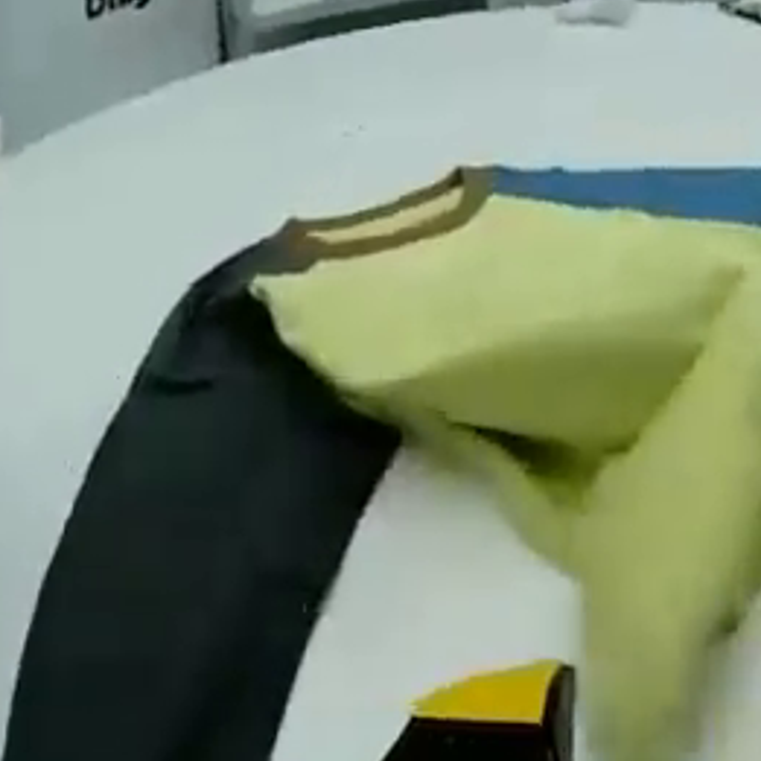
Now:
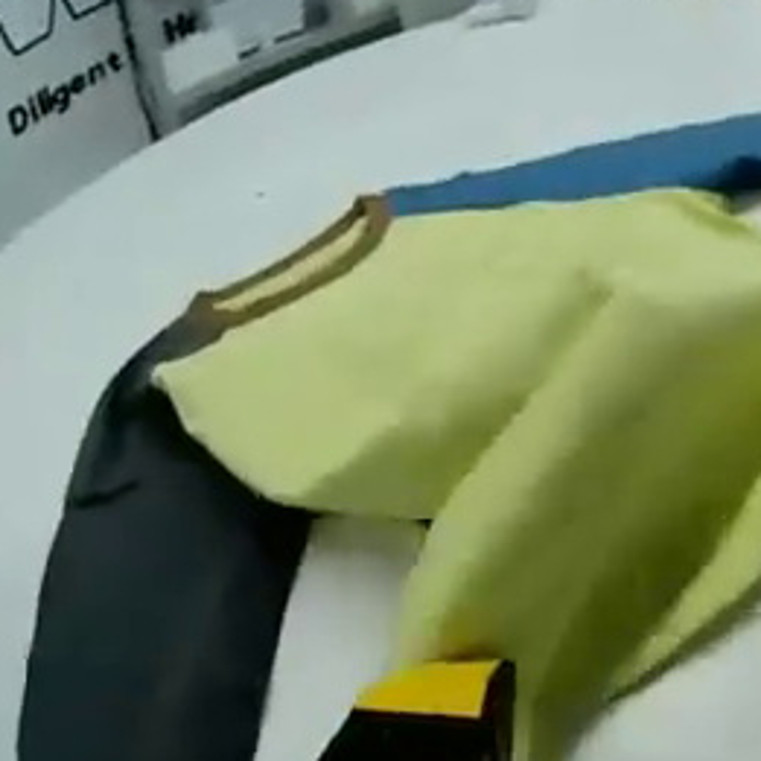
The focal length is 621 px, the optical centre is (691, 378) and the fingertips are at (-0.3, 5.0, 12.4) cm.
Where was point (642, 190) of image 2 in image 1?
[726, 222]
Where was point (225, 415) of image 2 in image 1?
[322, 336]
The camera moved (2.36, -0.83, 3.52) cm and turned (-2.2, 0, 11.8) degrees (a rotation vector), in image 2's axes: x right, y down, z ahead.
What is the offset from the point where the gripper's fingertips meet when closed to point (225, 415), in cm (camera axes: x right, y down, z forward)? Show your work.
Match in image 1: (322, 336)
Lens distortion: too large to triangulate
Depth ≈ 18.1 cm
Right of the camera ≈ -17.1 cm
Down from the camera ≈ 1.4 cm
Offset = (right, down, depth) − fingertips = (-17.1, 1.4, 18.1) − (-0.3, 5.0, 12.4) = (-16.8, -3.6, 5.7) cm
Between the fingers? no
